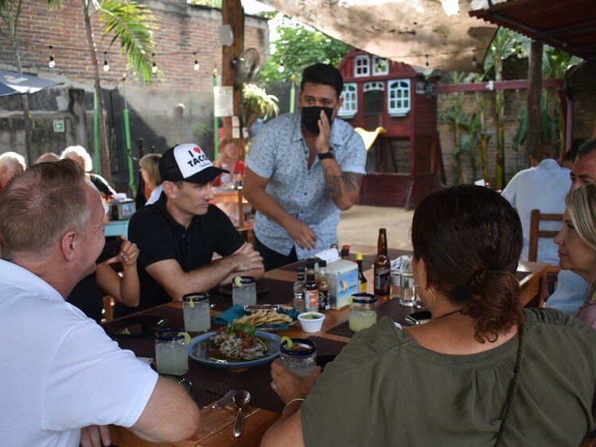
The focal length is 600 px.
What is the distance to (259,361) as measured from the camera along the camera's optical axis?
1.95 m

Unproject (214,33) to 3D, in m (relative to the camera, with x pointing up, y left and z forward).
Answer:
(4.40, 1.94, 13.98)

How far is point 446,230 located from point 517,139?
11851mm

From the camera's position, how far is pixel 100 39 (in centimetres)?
1177

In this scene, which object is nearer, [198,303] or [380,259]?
[198,303]

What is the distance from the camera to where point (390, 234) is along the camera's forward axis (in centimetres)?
971

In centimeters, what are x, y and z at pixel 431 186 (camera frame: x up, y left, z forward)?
(81, -291, 1319)

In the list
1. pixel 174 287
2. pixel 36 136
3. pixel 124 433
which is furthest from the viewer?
pixel 36 136

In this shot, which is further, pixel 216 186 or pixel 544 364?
pixel 216 186

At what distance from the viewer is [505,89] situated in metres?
12.0

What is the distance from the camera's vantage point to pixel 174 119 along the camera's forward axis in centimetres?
1272

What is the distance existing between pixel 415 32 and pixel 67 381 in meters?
6.06

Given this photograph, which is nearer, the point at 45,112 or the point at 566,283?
the point at 566,283

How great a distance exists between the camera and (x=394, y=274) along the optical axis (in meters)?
3.06

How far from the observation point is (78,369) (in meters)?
1.25

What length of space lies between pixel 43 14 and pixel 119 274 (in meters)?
9.12

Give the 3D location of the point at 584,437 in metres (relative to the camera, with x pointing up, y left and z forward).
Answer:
(-0.52, -0.69, 1.46)

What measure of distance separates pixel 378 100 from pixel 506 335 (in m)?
12.0

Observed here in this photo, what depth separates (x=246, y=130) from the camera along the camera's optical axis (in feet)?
28.4

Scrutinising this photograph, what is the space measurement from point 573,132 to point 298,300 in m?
10.1

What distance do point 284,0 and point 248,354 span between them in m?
4.71

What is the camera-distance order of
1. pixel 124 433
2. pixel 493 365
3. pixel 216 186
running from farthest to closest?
1. pixel 216 186
2. pixel 124 433
3. pixel 493 365

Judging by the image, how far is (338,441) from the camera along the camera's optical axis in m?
1.25
